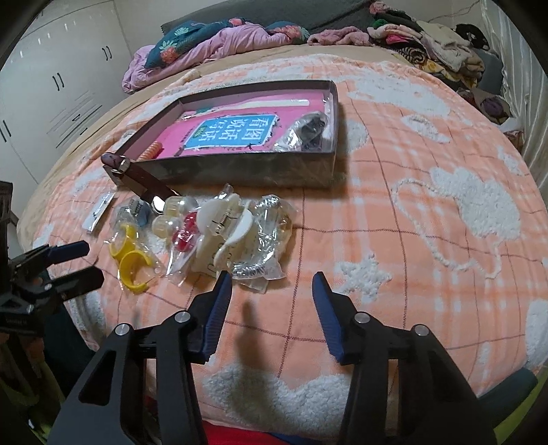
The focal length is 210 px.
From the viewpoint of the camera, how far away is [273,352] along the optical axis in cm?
11.6

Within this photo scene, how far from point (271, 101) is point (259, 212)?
26.0cm

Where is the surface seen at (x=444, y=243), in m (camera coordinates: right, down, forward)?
(0.135, 0.014, 0.124)

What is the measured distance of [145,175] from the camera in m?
0.17

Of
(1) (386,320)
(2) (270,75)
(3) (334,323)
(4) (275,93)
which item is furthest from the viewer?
(2) (270,75)

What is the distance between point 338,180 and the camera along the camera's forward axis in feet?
0.60

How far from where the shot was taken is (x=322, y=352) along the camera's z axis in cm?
11.0

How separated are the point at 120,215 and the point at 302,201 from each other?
197 millimetres

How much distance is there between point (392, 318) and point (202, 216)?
0.15m

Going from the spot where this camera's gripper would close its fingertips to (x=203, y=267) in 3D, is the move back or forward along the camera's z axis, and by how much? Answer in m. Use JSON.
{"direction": "forward", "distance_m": 0.019}

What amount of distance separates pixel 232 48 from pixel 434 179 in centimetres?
154.5

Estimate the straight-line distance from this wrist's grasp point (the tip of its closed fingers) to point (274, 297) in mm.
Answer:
15

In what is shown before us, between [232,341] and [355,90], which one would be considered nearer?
[232,341]

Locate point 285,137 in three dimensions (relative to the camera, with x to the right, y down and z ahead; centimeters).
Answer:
(1.3, -8.5, 19.3)

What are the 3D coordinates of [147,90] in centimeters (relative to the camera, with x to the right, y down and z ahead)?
(-83.9, -90.6, 100.5)

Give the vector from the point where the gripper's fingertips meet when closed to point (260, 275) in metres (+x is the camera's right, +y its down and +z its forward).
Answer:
(-0.009, -0.003, 0.010)

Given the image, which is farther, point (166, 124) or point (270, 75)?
point (270, 75)

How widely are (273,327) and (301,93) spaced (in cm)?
34.3

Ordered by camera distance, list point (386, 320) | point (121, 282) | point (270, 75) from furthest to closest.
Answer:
point (270, 75) > point (121, 282) > point (386, 320)

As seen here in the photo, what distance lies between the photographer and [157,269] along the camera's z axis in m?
0.16

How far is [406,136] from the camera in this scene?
0.681 ft

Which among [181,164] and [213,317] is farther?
[181,164]

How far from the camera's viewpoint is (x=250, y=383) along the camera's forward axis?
0.11 m

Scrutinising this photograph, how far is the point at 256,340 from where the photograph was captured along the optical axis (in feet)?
0.40

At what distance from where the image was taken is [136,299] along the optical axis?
0.15 m

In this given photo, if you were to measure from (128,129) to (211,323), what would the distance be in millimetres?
523

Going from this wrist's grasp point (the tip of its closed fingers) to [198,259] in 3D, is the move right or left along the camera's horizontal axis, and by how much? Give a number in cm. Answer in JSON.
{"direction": "left", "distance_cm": 5.3}
